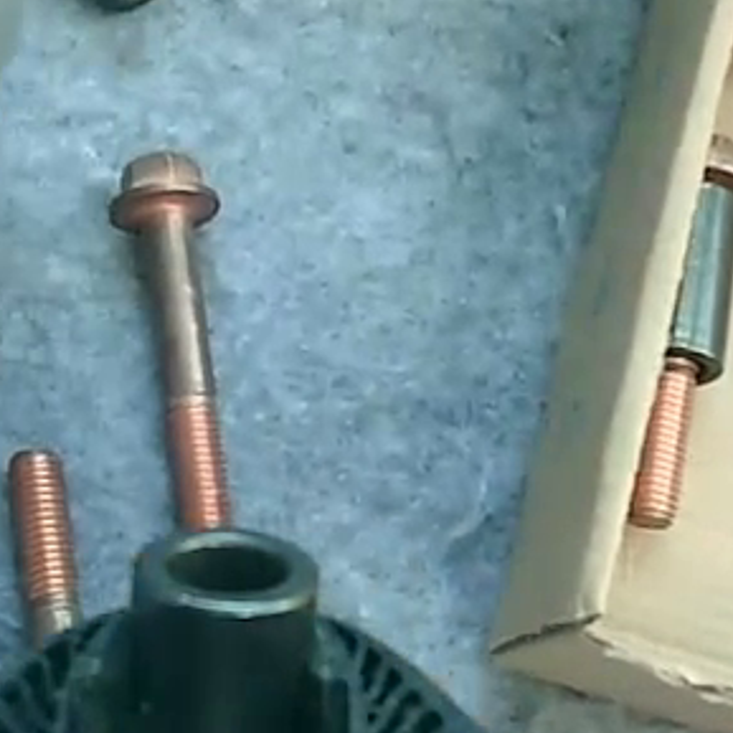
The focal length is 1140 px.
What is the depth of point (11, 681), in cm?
10.8
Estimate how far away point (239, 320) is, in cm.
21.8
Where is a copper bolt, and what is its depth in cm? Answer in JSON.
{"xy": [163, 201], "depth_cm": 20.9}
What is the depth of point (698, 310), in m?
0.21
